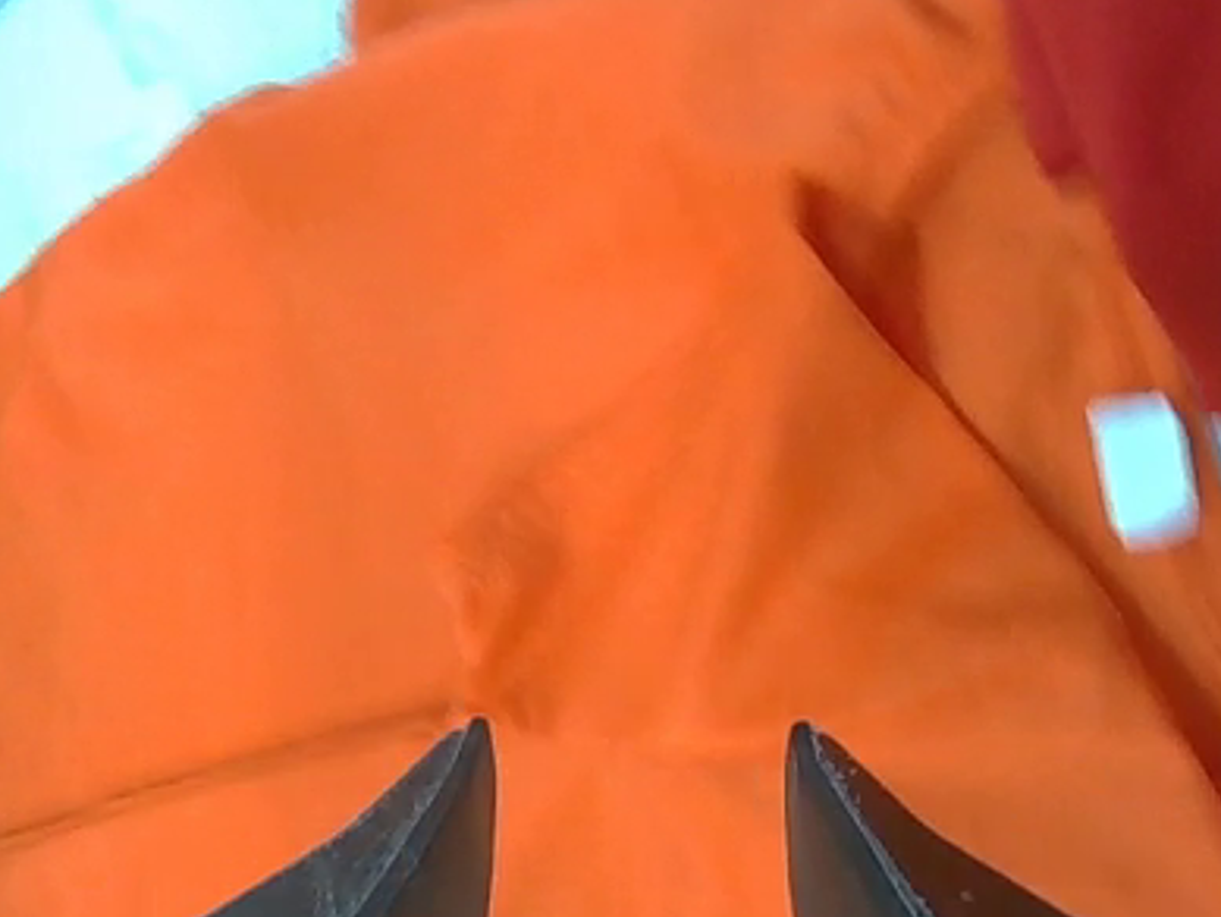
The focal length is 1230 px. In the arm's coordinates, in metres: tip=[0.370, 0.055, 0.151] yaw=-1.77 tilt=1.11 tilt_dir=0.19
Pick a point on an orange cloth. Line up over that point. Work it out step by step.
Orange cloth: pixel (591, 368)
Spot straight below the gripper: (1021, 746)
Offset right in the image ≈ -0.115 m
Offset up in the image ≈ 0.101 m
Image right, in the arm's axes = (cos(yaw), sin(yaw)) = (cos(-1.77), sin(-1.77)) = (-0.198, -0.980)
Image up, in the arm's axes = (-sin(yaw), cos(yaw)) = (0.980, -0.198)
Move = offset right · image right + offset up · image up = -0.115 · (-0.198, -0.980) + 0.101 · (0.980, -0.198) = (0.122, 0.093) m
Target = tip + move = (0.370, 0.055) + (0.122, 0.093) = (0.492, 0.148) m
Distance to move = √(0.122² + 0.093²) = 0.153 m
Lined up to begin with (within 0.02 m)? 0.153 ≥ 0.02, so no
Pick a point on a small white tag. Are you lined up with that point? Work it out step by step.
Small white tag: pixel (1144, 460)
Spot straight below the gripper: (1021, 746)
Offset right in the image ≈ 0.026 m
Offset up in the image ≈ 0.055 m
Image right, in the arm's axes = (cos(yaw), sin(yaw)) = (cos(-1.77), sin(-1.77)) = (-0.198, -0.980)
Image up, in the arm's axes = (-sin(yaw), cos(yaw)) = (0.980, -0.198)
Move = offset right · image right + offset up · image up = 0.026 · (-0.198, -0.980) + 0.055 · (0.980, -0.198) = (0.049, -0.036) m
Target = tip + move = (0.370, 0.055) + (0.049, -0.036) = (0.419, 0.019) m
Distance to move = √(0.049² + (-0.036)²) = 0.061 m
Lined up (within 0.02 m)? 0.061 ≥ 0.02, so no
